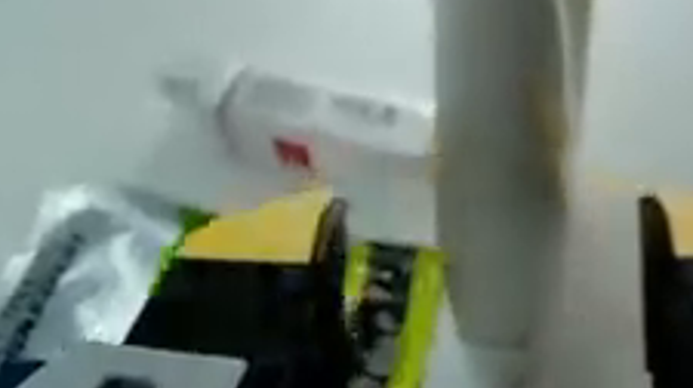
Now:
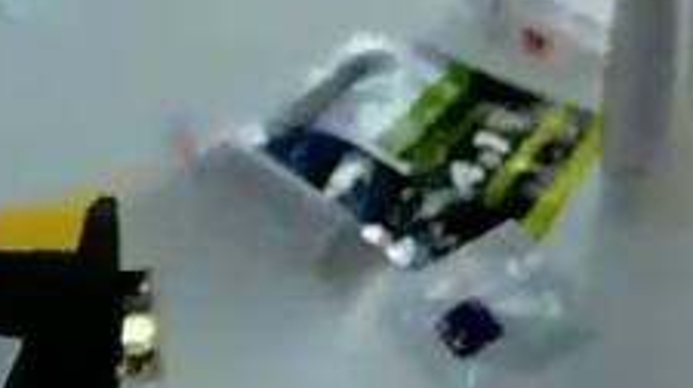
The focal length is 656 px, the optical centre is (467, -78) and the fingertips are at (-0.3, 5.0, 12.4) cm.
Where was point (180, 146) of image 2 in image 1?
out of view
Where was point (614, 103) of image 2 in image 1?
[466, 210]
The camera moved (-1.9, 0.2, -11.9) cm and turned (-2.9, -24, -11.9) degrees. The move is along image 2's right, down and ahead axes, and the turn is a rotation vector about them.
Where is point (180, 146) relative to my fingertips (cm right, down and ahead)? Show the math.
In image 1: out of view, so can't triangulate
Estimated depth ≈ 31.6 cm
Right of the camera ≈ -15.6 cm
Down from the camera ≈ 12.2 cm
From the fingertips = (right, down, depth) − fingertips = (-15.6, 12.2, 31.6) − (-0.3, 5.0, 12.4) = (-15.3, 7.2, 19.2) cm
Would closing now pinch that exact spot? no
